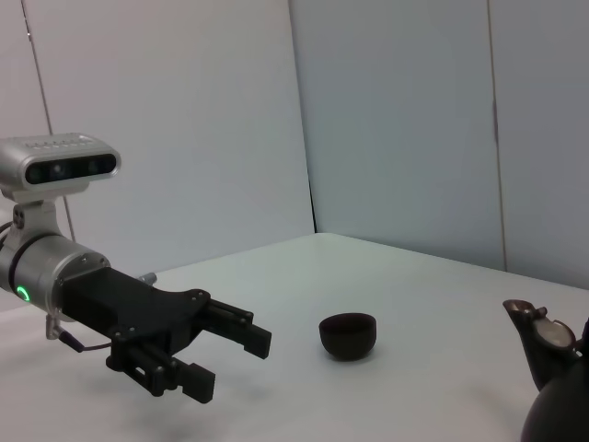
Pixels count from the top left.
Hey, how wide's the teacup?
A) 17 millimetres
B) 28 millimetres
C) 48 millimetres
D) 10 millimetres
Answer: C) 48 millimetres
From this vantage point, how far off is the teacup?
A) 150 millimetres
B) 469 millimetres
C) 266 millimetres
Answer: B) 469 millimetres
